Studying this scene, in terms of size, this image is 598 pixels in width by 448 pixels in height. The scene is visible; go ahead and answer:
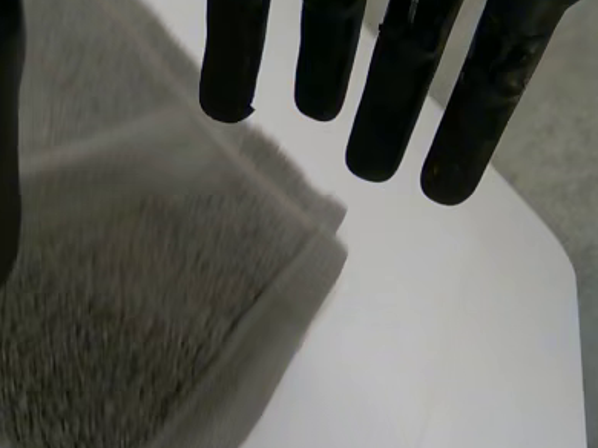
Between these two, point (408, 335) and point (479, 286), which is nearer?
point (408, 335)

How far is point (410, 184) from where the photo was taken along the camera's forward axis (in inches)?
17.59

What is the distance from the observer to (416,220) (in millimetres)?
415

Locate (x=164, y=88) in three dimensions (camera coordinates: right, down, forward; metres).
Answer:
(-0.066, -0.067, 0.297)

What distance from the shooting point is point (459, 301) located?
0.39 metres

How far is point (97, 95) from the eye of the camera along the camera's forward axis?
0.841 feet

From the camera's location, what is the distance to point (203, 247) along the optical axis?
244 millimetres

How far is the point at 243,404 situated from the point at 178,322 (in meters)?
0.04

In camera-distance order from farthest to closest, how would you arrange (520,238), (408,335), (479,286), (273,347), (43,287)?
(520,238)
(479,286)
(408,335)
(273,347)
(43,287)

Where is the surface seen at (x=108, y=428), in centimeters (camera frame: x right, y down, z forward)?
(-5.5, 5.9, 16.5)

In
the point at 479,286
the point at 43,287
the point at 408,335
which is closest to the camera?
the point at 43,287

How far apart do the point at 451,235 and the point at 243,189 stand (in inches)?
8.04

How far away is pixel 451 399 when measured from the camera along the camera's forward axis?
0.31 meters

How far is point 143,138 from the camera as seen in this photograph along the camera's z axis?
0.856 ft

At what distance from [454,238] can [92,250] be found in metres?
0.30

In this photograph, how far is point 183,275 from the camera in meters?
0.23

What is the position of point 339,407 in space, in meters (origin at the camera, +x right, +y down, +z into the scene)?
(0.016, 0.074, 0.242)

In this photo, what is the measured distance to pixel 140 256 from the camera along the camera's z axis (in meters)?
0.22

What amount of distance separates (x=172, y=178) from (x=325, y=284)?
0.09 meters

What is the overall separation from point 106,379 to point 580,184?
0.57 meters

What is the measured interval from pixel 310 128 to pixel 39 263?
23.3 cm

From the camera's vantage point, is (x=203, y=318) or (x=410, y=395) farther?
(x=410, y=395)

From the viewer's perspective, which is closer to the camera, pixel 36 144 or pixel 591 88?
pixel 36 144
